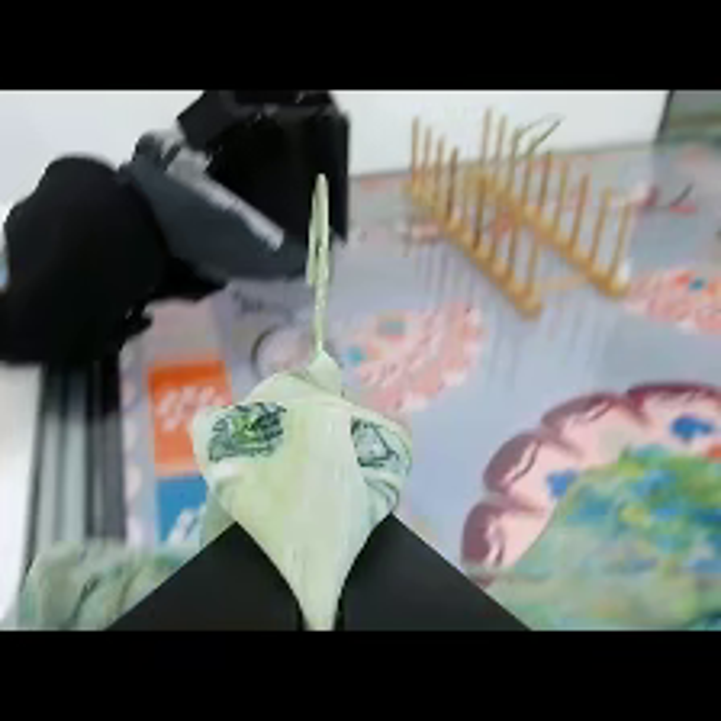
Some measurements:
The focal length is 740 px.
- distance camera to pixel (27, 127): 102 cm
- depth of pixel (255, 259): 75 cm
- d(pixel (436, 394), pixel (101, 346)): 33 cm
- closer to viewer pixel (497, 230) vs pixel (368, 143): pixel (497, 230)
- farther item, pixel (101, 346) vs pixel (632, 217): pixel (632, 217)
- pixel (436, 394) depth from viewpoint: 70 cm
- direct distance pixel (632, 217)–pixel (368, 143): 41 cm
